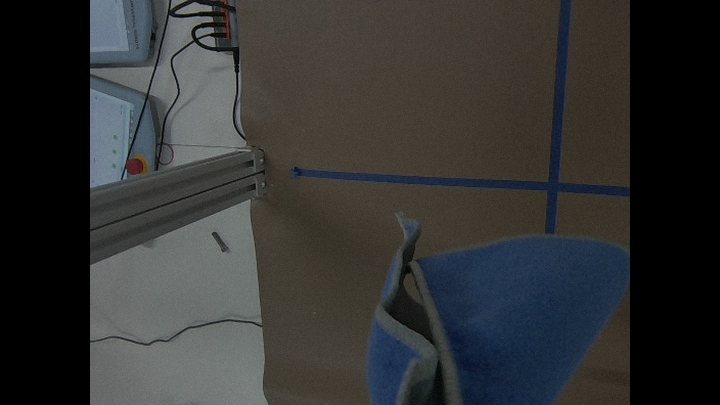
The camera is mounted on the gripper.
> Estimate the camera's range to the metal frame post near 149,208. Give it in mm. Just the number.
480
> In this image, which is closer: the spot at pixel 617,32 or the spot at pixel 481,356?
spot at pixel 481,356
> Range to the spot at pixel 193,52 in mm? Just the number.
779
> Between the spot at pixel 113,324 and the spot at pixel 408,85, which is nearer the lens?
spot at pixel 408,85
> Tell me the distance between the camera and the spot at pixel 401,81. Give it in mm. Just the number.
551
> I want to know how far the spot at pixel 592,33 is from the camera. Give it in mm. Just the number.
463
